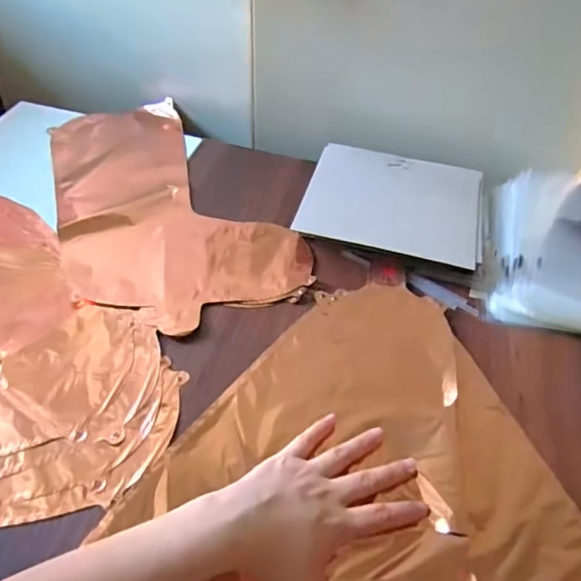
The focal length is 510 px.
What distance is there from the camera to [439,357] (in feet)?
1.543

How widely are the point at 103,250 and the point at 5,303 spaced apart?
11.0cm

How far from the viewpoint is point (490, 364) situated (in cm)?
48.0

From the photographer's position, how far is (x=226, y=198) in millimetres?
619

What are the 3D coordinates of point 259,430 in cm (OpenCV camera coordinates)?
(-2.6, 11.6, 42.4)

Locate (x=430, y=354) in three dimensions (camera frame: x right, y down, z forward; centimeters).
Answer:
(13.0, 6.0, 47.2)

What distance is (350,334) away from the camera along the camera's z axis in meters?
0.488

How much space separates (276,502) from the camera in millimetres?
350

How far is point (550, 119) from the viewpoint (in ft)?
1.948

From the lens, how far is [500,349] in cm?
49.1

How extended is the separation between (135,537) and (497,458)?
28.1 cm

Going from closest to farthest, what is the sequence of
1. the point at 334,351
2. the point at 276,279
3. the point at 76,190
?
the point at 334,351
the point at 276,279
the point at 76,190

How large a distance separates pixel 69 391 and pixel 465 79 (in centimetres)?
55.6

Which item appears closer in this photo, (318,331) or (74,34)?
(318,331)

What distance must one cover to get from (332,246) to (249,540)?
321 mm

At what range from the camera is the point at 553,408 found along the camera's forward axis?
455mm

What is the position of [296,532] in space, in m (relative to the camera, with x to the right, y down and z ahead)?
(0.004, 0.162, 0.341)

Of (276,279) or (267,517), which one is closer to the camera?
(267,517)

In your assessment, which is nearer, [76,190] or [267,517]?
[267,517]

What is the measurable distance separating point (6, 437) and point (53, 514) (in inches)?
3.03

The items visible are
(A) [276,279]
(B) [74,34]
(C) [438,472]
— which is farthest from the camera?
(B) [74,34]

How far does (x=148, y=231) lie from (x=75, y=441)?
0.842ft

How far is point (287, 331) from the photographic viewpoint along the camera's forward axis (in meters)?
0.492
